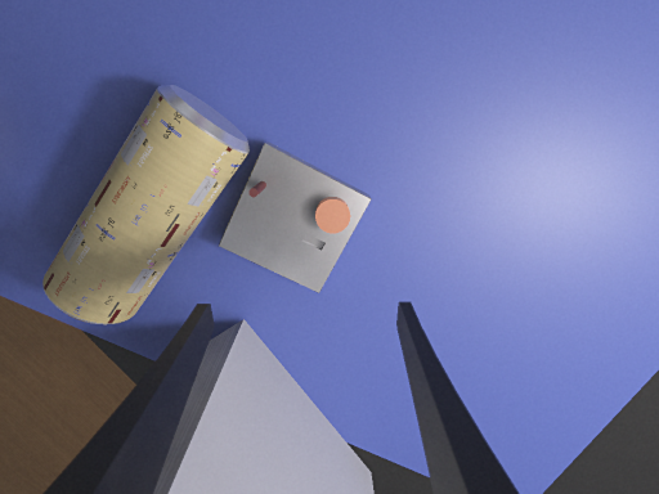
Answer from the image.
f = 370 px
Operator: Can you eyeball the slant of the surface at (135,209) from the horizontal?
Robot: 4°
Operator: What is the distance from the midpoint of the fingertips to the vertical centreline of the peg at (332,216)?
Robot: 0.9 in
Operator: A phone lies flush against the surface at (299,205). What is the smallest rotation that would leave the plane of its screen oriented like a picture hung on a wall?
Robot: 90°
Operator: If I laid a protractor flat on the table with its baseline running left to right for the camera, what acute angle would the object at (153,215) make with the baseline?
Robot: 52°
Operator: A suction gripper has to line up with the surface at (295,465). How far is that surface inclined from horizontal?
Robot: 90°
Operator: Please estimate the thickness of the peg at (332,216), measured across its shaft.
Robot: 0.8 in
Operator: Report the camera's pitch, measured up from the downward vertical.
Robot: 18°
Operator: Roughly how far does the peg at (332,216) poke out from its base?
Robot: 0.4 in
